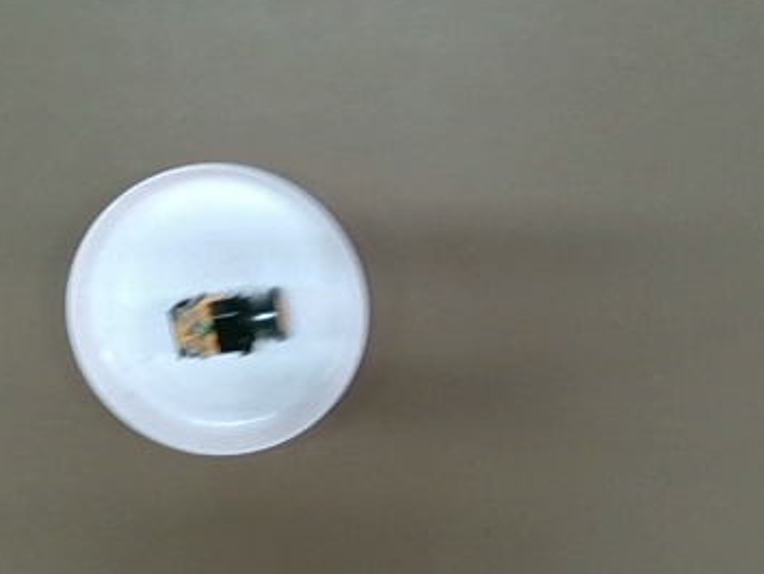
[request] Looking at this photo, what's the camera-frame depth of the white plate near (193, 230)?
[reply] Around 51.8 cm
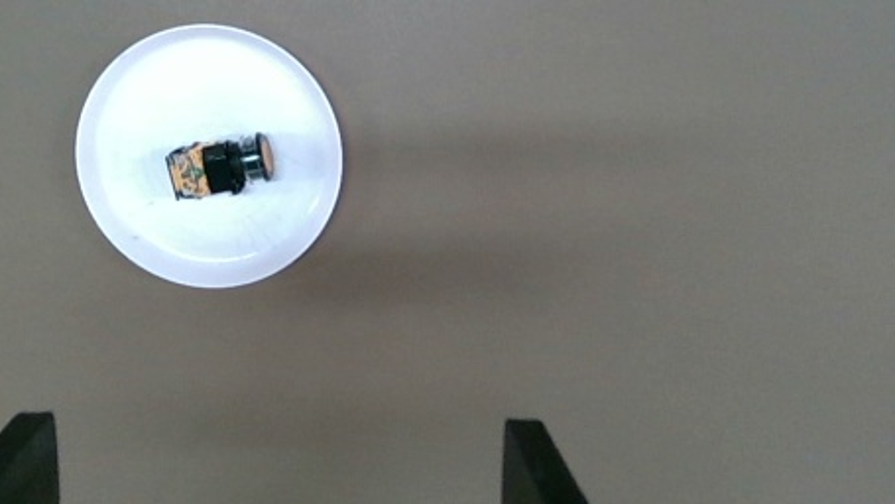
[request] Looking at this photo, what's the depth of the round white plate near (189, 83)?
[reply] Around 52.8 cm
